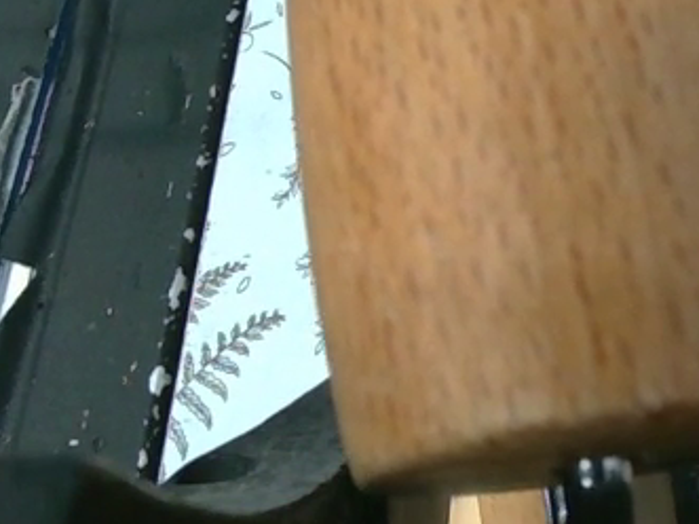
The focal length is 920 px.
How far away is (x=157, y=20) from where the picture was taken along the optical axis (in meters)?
0.303

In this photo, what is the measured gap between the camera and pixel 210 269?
26.8 cm

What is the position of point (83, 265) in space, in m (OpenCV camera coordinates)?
(-0.074, 0.000, 0.284)

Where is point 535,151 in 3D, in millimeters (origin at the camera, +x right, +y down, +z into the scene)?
(13, -8, 65)

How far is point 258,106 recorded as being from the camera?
0.915 feet

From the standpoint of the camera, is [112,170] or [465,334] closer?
[465,334]

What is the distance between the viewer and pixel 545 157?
6.4cm

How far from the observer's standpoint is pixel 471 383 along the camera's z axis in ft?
0.212

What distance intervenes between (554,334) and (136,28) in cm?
26.9

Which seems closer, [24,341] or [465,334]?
[465,334]

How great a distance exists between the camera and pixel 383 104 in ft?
0.230

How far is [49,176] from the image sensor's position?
0.298 meters

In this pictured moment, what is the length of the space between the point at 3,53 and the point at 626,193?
0.293 metres

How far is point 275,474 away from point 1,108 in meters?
0.264

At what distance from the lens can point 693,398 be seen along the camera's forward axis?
0.195 feet

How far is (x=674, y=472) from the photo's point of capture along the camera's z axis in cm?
7.5

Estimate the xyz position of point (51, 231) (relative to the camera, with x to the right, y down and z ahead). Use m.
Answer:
(-0.085, -0.010, 0.291)

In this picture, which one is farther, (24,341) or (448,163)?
(24,341)

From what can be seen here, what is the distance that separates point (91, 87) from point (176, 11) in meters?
0.035

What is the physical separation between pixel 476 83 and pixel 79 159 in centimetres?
24.8
